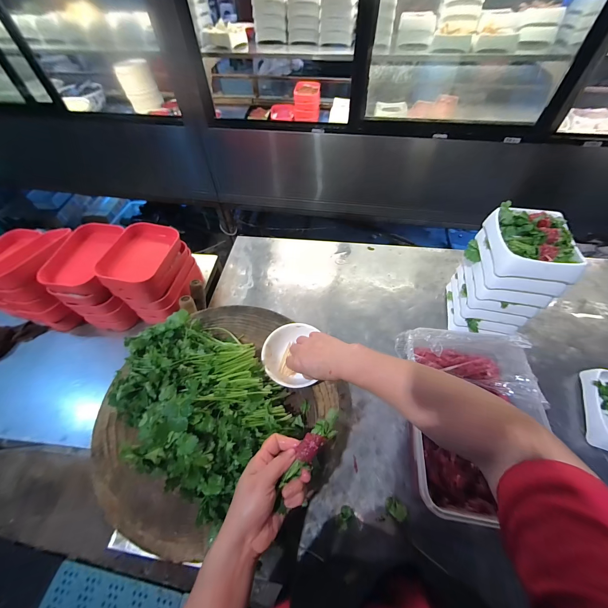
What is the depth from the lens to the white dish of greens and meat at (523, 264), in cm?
49.9
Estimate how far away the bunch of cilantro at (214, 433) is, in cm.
43.4
